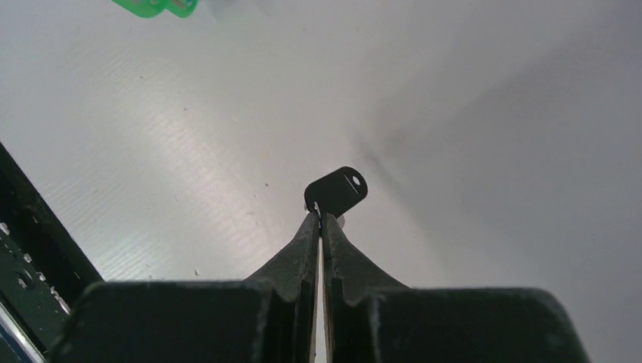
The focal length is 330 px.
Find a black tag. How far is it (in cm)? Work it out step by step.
Location: (340, 189)
Opposite edges: (326, 175), (344, 211)
Apparent size = √((344 - 326)² + (211 - 175)²) = 40 px
Physical size ≈ 2.2 cm
Depth = focal length × physical size / apparent size = 330 × 2.2 / 40 = 18.2 cm
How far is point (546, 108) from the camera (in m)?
0.193
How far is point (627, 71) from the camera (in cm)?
18.5
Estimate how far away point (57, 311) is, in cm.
25.5
